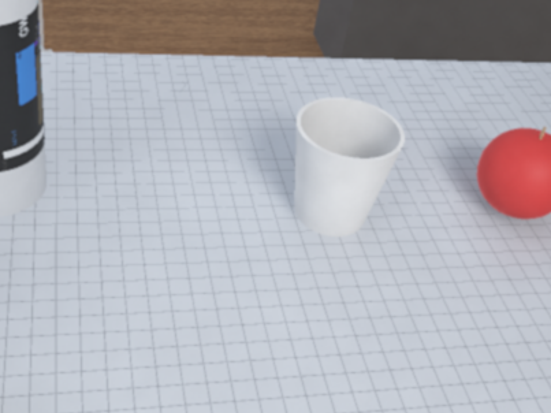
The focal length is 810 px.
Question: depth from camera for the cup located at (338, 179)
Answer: Around 0.564 m

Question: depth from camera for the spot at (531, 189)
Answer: Around 0.614 m

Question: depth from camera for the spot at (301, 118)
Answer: Around 0.583 m

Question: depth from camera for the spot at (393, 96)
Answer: Around 0.778 m

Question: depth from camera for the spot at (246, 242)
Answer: Around 0.589 m

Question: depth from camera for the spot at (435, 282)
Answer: Around 0.586 m

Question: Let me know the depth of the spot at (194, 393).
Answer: Around 0.481 m

